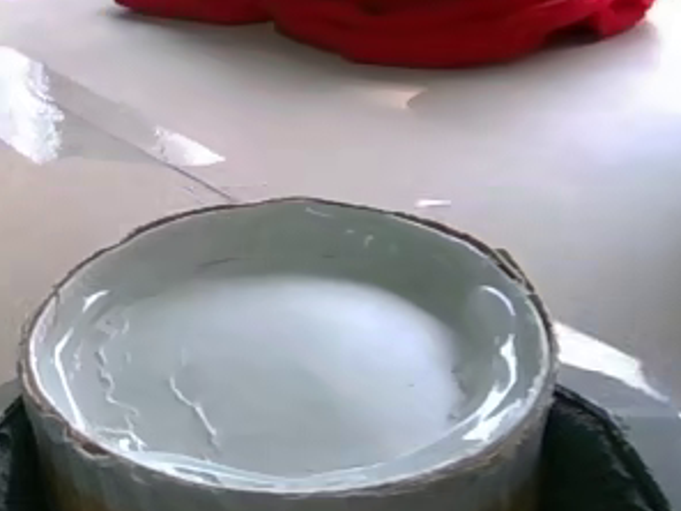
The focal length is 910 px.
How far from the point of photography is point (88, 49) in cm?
50.4

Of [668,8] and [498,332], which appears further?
[668,8]

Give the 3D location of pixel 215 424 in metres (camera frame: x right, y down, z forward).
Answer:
(-0.011, 0.015, 0.081)

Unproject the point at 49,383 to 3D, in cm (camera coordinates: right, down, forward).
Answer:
(-2.8, 1.2, 8.4)

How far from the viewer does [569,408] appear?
86mm

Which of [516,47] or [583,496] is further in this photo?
[516,47]

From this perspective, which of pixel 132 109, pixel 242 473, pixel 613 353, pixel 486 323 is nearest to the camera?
pixel 242 473

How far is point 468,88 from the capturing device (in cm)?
43.8

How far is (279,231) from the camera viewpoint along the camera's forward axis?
0.11m

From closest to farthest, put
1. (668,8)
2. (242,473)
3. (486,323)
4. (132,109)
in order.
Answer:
(242,473) → (486,323) → (132,109) → (668,8)

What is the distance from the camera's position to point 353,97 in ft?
1.40

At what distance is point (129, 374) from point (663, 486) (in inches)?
1.87

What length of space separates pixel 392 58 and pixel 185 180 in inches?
5.78

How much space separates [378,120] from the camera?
0.40 m

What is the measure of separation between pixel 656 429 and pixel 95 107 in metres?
0.38

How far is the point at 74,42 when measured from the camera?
0.52 metres

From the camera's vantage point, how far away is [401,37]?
442 mm

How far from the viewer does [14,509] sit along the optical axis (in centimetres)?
7.9

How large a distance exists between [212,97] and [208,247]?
0.33 m

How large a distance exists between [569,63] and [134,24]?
0.25 m

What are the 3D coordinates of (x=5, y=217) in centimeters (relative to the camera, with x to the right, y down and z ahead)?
(-11.9, -1.4, 31.1)

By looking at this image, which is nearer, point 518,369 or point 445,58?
point 518,369

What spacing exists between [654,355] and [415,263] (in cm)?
15.7
